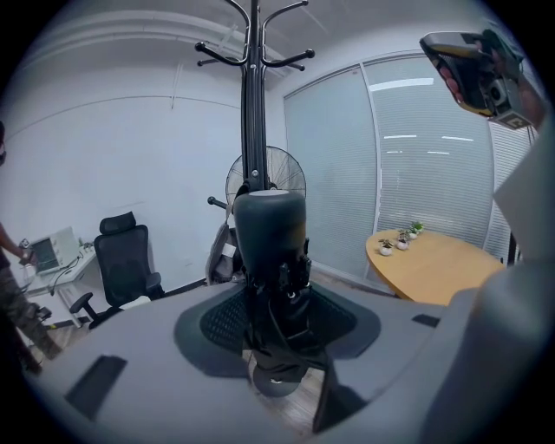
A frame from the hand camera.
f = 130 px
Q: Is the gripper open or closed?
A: The gripper appears to be open.
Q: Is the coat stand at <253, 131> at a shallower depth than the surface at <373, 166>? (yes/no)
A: Yes
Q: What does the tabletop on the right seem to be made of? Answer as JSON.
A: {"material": "wood"}
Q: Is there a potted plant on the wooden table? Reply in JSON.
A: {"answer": "yes"}
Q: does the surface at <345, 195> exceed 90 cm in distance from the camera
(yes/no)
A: Yes
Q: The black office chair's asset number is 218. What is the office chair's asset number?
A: Asset number 218.
